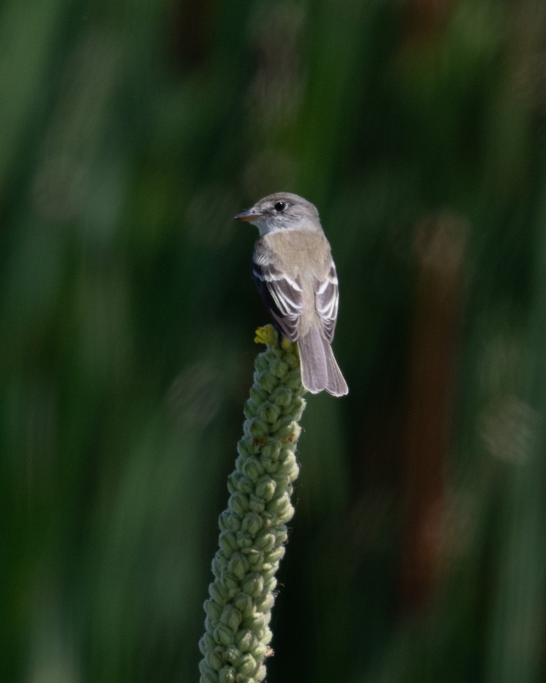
### How far into the scene is the bird seen at [298, 283], counting from the camera?
85.3 centimeters, roughly.

### Is the point at [545, 297] farther from the camera than the point at [216, 204], or is it the other way around?
The point at [216, 204], it's more distant.

### Determine whether the point at [381, 558] is located at a distance greater than 46 centimeters from the camera. Write 1 for yes and 0 for no.
1

### what is distance of the point at [73, 472] to the camera
The point at [73, 472] sits about 72.3 centimeters away.

### Give me the direct distance from the point at [216, 204] to the bird seen at [298, 283].
Close to 8.9 centimeters.

